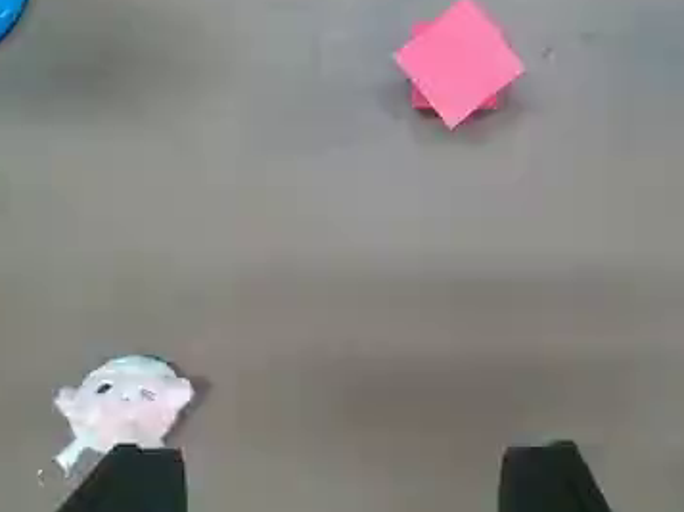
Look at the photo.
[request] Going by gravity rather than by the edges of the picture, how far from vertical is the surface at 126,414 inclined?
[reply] 70 degrees
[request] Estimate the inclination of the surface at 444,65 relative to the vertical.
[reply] 89 degrees
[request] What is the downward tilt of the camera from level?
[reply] 78 degrees
